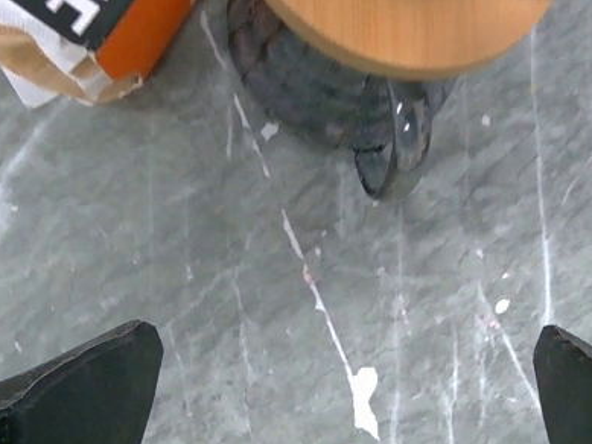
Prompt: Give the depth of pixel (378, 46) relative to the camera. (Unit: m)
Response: 0.210 m

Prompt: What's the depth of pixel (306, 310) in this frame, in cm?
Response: 30.4 cm

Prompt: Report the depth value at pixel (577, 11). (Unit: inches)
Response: 13.8 in

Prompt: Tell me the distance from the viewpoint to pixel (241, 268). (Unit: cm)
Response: 30.3 cm

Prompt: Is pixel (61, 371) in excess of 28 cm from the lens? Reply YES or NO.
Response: NO

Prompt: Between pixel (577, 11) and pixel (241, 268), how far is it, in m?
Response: 0.230 m

